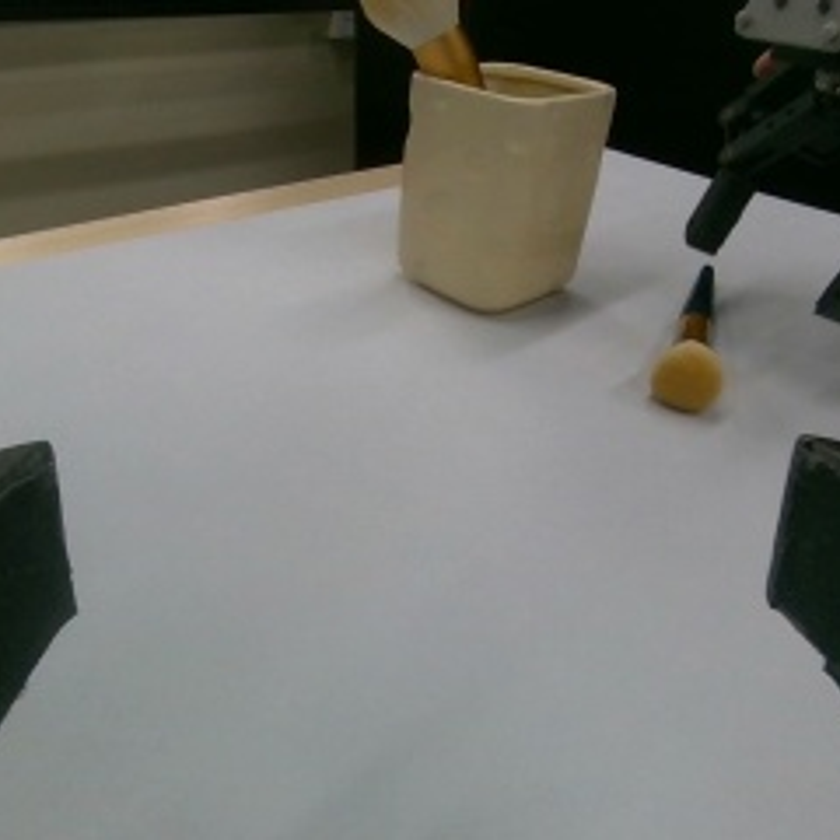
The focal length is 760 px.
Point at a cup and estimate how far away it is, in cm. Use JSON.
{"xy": [505, 145], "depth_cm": 34.7}
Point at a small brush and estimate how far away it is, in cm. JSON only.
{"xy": [453, 54], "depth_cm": 35.8}
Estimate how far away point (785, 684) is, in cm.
21.3
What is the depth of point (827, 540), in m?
0.082
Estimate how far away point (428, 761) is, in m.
0.187
